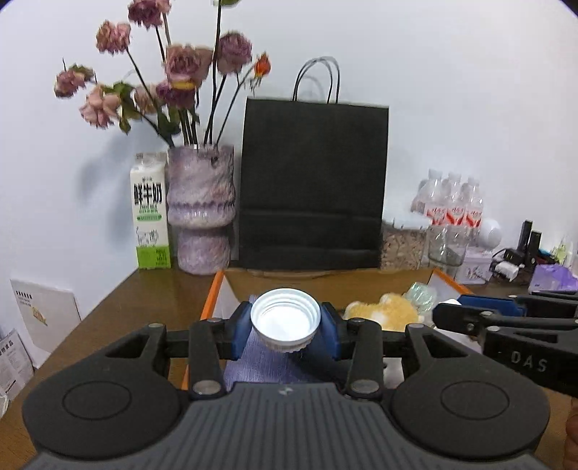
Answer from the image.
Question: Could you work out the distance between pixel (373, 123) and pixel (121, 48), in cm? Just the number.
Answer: 46.7

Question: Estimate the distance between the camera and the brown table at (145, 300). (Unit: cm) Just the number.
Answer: 39.6

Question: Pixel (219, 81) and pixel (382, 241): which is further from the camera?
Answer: pixel (382, 241)

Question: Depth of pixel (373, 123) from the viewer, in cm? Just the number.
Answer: 41.9

